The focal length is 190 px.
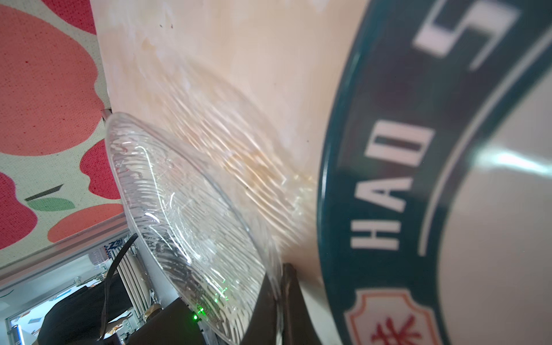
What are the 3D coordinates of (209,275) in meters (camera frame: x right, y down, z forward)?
(-0.052, 0.077, 0.144)

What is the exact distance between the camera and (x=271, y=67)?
0.068 m

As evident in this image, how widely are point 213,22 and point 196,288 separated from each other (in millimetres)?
174

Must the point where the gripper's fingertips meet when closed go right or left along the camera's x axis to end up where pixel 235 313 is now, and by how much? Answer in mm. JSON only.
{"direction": "left", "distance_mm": 30}

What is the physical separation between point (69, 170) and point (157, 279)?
0.853 feet

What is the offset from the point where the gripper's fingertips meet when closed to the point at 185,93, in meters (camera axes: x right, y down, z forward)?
(-0.055, -0.091, 0.020)

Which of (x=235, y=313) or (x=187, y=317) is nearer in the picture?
(x=235, y=313)

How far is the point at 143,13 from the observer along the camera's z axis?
12.0 cm

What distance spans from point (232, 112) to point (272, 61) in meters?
0.033

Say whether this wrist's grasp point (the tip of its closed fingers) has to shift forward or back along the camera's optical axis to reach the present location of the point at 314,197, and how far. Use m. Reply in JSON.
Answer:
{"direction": "back", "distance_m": 0.024}

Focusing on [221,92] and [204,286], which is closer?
[221,92]

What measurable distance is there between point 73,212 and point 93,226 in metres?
0.071

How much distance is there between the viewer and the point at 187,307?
7.90 inches

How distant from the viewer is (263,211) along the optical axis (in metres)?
0.095

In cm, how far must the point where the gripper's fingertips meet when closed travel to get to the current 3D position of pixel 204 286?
9.0

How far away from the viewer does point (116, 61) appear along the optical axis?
182 mm

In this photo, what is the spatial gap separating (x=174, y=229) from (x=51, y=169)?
0.325 meters

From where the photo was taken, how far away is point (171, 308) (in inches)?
8.02

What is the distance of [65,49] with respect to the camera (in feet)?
0.782

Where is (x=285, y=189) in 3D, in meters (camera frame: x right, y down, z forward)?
(0.003, 0.009, 0.081)

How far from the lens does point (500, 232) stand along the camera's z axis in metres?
0.037

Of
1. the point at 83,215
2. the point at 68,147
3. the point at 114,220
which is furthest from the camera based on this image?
the point at 114,220

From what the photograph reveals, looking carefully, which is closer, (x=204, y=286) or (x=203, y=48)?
(x=203, y=48)

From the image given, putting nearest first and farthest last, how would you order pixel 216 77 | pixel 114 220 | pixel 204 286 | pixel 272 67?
pixel 272 67 → pixel 216 77 → pixel 204 286 → pixel 114 220

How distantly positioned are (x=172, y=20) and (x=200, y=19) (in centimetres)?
2.8

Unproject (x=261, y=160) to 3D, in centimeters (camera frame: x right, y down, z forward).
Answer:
(-0.8, -0.2, 8.6)

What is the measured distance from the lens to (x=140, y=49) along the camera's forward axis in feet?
0.456
